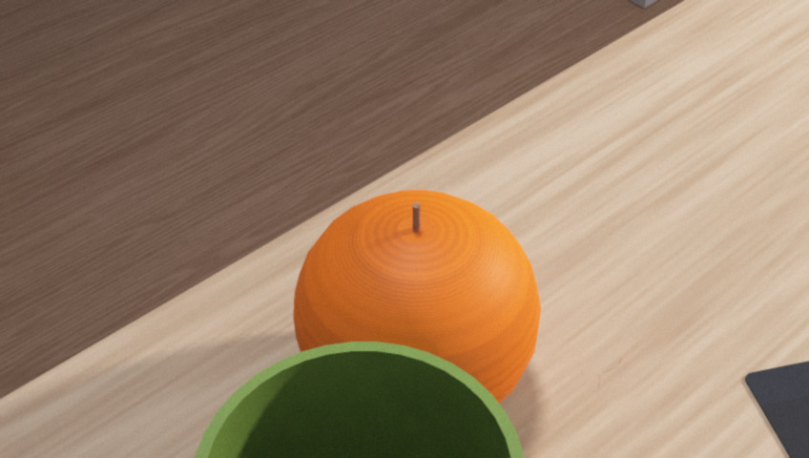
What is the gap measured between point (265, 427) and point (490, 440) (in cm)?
5.7

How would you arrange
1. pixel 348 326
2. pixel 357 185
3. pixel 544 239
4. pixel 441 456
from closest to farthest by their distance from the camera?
pixel 441 456, pixel 348 326, pixel 544 239, pixel 357 185

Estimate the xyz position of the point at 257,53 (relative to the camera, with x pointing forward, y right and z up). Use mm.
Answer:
(1863, -259, 308)

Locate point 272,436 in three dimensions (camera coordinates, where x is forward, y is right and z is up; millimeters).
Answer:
(271, -34, -53)

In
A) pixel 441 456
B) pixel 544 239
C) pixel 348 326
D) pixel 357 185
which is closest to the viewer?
pixel 441 456

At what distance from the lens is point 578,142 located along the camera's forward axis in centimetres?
47.2

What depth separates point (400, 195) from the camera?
13.53 inches

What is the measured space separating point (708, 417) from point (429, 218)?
12.4 centimetres

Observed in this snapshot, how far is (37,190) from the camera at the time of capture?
1.610m

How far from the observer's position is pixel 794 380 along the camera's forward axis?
0.375m

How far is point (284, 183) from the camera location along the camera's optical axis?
5.300 feet

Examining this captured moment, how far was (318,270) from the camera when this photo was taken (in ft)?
1.083

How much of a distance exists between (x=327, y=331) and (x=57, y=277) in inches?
49.05

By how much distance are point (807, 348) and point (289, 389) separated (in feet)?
0.704

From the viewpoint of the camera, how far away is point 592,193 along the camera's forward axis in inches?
17.64

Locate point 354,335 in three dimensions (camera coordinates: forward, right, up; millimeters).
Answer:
(316, -15, -32)

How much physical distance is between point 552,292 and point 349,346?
161 mm

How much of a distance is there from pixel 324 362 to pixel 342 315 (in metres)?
0.056

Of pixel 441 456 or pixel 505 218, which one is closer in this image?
pixel 441 456

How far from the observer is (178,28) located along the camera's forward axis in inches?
75.74

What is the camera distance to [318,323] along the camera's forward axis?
32.5cm

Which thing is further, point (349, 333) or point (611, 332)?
point (611, 332)

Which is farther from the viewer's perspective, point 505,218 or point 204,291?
point 505,218
